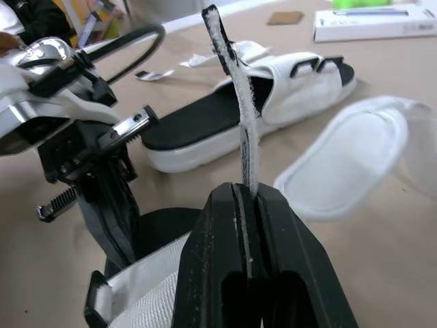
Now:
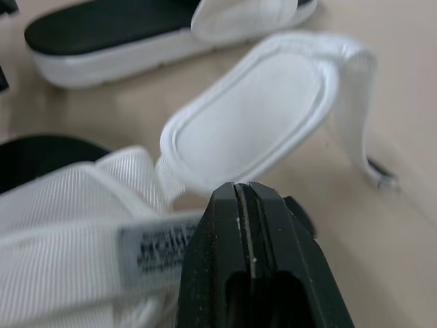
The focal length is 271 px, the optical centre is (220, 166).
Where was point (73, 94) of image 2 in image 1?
[175, 177]
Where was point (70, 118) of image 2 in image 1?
[176, 195]
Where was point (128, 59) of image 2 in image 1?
[217, 144]
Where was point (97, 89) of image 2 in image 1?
[193, 170]
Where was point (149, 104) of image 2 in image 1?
[236, 177]
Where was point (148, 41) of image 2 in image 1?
[231, 129]
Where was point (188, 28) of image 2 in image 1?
[260, 116]
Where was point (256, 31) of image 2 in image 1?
[312, 109]
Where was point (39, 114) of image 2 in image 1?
[153, 195]
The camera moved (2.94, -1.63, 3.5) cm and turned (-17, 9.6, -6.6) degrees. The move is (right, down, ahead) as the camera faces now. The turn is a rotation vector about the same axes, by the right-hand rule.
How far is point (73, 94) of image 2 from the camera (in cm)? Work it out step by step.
In image 1: (175, 177)
Lens distortion: small
With the camera's turn undone = (175, 177) rotated by (17, -9.6, 6.6) degrees = (128, 85)
Shift in x = 128 - 73 = 55 px
Pixels from centre = 128 - 220 = -92 px
Depth = (focal length * move right - pixels from centre * move ahead) / shift = (271 * 2.94 - (-92) * 3.5) / 55 = (796.74 - (-322)) / 55 = 1118.74 / 55 = 20.3 cm
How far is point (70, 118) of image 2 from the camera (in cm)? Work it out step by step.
In image 1: (176, 195)
Lens distortion: small
With the camera's turn undone = (176, 195) rotated by (17, -9.6, 6.6) degrees = (128, 105)
Shift in x = 128 - 70 = 58 px
Pixels from centre = 128 - 220 = -92 px
Depth = (focal length * move right - pixels from centre * move ahead) / shift = (271 * 2.94 - (-92) * 3.5) / 58 = (796.74 - (-322)) / 58 = 1118.74 / 58 = 19.3 cm
